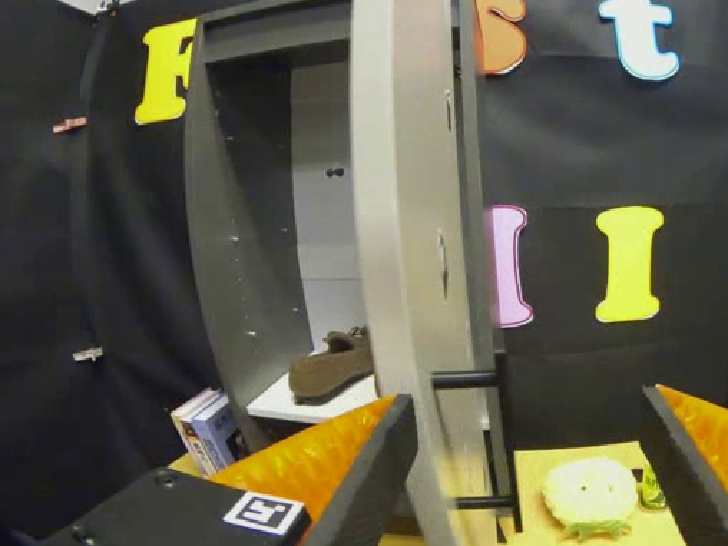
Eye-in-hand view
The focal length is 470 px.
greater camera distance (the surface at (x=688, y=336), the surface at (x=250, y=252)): the surface at (x=688, y=336)
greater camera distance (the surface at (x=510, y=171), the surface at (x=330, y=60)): the surface at (x=510, y=171)
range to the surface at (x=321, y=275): 86.5 cm
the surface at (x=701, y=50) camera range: 71.3 cm
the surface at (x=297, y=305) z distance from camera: 85.8 cm
